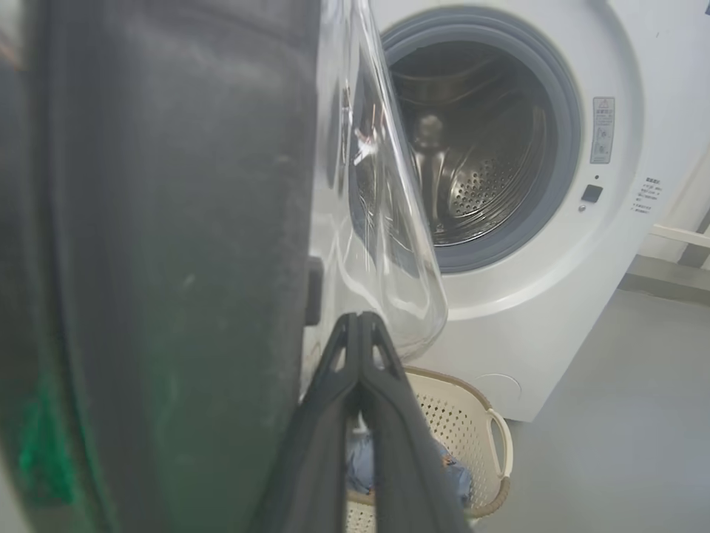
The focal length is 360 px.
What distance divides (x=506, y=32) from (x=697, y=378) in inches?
39.76

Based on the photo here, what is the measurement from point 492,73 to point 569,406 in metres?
0.67

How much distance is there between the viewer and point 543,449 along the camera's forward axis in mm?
656

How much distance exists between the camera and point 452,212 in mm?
548

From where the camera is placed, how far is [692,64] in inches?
14.87

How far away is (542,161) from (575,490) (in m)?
0.54

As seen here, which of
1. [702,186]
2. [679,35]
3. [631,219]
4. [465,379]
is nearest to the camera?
[679,35]

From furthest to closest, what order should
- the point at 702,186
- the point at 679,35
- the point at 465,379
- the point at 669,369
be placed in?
the point at 702,186
the point at 669,369
the point at 465,379
the point at 679,35

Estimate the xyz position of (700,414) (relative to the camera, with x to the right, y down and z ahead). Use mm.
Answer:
(765, 330, 775)

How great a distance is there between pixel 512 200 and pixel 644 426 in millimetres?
603

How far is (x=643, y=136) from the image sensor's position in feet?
1.38

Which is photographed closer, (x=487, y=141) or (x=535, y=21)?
(x=535, y=21)

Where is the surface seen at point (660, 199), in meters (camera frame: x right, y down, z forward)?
(0.393, -0.086, 0.453)

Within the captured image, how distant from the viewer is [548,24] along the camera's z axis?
383mm

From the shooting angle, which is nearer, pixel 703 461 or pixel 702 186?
pixel 703 461

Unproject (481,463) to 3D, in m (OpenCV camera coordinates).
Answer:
(0.180, 0.283, 0.527)

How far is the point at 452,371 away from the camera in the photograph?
633mm

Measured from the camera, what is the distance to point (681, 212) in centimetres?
126.9

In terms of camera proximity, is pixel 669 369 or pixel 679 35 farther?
pixel 669 369

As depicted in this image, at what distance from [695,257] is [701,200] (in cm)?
24.7

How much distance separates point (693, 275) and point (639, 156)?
126.0 cm

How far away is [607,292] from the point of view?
52.6cm

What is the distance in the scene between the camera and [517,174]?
495mm
